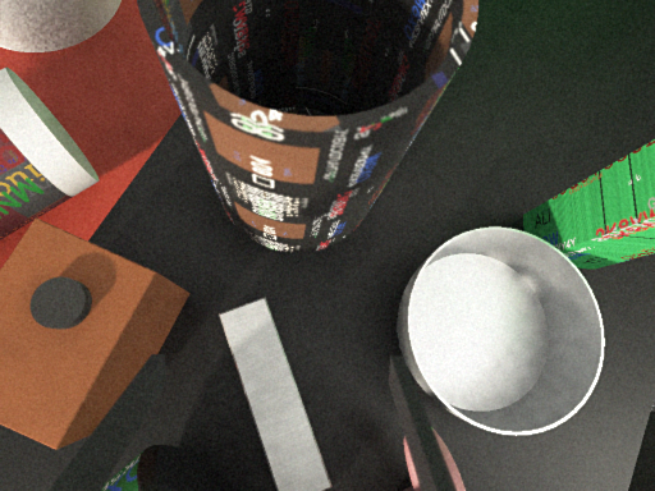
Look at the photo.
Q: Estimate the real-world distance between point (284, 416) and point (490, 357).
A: 121 millimeters.
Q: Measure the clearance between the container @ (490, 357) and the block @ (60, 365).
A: 112 millimeters.
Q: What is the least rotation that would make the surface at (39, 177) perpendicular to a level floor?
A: 26°.
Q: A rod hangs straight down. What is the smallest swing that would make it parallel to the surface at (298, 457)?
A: 90°.
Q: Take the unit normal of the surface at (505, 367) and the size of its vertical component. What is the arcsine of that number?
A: 90°.
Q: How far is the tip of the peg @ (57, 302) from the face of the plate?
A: 6 millimeters.
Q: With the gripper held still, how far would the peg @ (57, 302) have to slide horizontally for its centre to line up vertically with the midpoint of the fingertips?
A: 87 millimeters.
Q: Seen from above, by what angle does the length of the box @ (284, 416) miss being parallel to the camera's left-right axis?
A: 69°.
